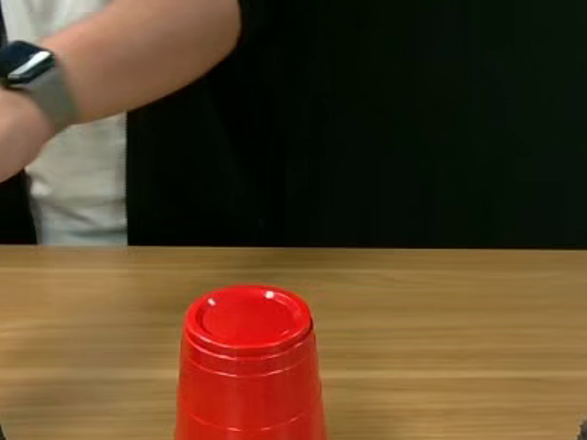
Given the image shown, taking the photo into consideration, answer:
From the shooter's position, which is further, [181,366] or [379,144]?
[379,144]

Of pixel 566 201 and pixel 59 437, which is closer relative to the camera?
pixel 59 437

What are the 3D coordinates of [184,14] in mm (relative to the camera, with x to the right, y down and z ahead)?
(-82, -154, 443)

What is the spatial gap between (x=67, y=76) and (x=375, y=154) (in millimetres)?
476

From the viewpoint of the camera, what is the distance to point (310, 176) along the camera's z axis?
77.7 cm

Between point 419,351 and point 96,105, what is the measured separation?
11.92 inches

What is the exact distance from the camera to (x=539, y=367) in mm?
441

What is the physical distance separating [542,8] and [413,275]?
1.391 ft

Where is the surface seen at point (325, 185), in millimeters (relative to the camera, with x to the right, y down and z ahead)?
(42, -45, 785)

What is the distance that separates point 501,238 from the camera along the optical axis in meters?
0.873

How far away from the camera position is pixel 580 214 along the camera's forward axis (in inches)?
34.32

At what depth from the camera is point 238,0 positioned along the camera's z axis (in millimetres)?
472

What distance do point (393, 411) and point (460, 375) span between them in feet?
0.230

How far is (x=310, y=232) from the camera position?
0.798 metres

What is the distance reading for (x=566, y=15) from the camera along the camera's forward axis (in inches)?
30.40

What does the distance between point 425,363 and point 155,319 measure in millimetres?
225

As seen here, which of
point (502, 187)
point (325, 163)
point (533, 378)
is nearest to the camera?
point (533, 378)

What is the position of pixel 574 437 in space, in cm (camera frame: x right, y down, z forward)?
(17.9, 13.9, 37.0)

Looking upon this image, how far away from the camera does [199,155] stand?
2.126 feet

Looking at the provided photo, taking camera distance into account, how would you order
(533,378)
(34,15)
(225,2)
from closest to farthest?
(533,378), (225,2), (34,15)

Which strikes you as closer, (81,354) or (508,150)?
(81,354)

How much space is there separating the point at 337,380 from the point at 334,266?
190 millimetres

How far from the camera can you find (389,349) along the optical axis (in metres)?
0.461
